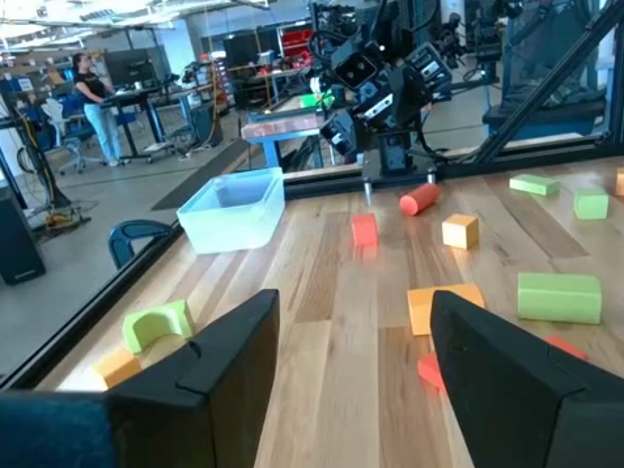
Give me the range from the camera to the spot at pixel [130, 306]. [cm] 51 centimeters
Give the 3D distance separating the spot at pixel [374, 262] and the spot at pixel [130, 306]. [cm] 29 centimeters
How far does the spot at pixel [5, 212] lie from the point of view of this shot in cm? 289 centimeters
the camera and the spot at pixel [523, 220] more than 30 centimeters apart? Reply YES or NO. YES
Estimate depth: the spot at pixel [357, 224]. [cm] 54 centimeters
